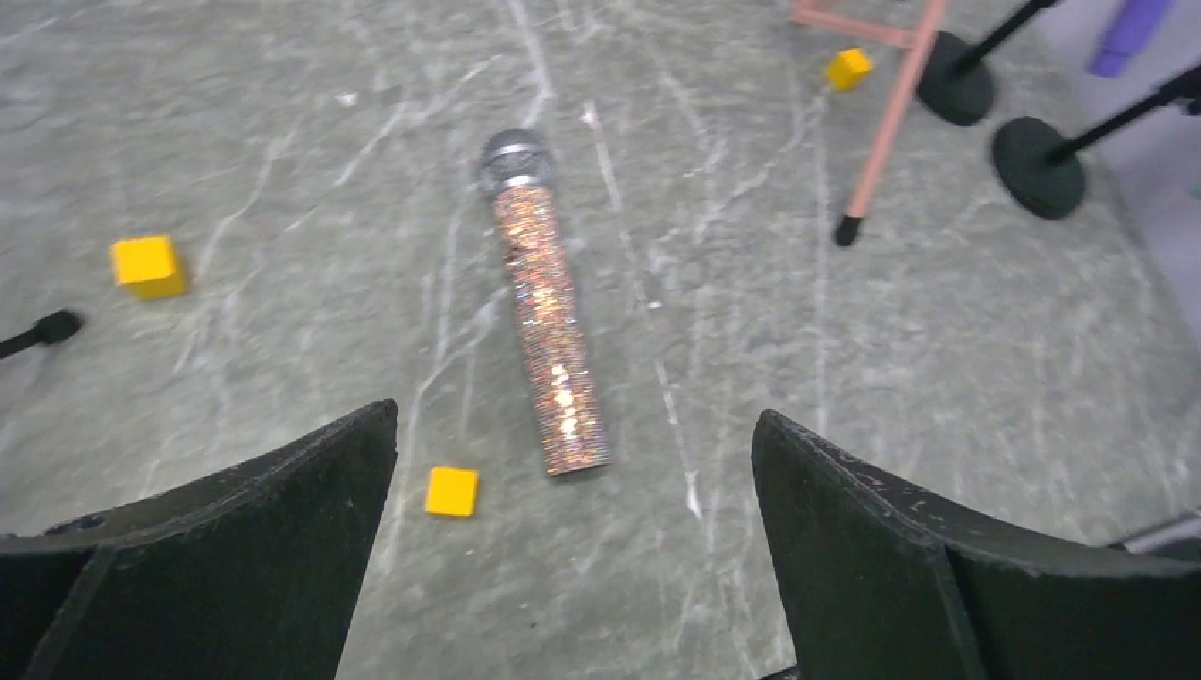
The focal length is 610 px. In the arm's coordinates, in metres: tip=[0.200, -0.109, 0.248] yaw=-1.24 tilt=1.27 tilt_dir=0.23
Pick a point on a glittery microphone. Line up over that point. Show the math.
Glittery microphone: at (547, 323)
Going straight down, the gripper lands at: (466, 506)
Error right in the image: about 0.038 m
Error up in the image: about 0.110 m
Image right, in the arm's axes = (cos(yaw), sin(yaw)) = (cos(-1.24), sin(-1.24)) = (0.325, -0.946)
Image up, in the arm's axes = (-sin(yaw), cos(yaw)) = (0.946, 0.325)
Move = error right * image right + error up * image up = 0.038 * (0.325, -0.946) + 0.110 * (0.946, 0.325) = (0.116, 0.000) m
New position = tip + move = (0.200, -0.109) + (0.116, 0.000) = (0.316, -0.109) m
Distance to move = sqrt(0.116^2 + 0.000^2) = 0.116 m
Already lined up (within 0.02 m)? 0.116 >= 0.02, so no
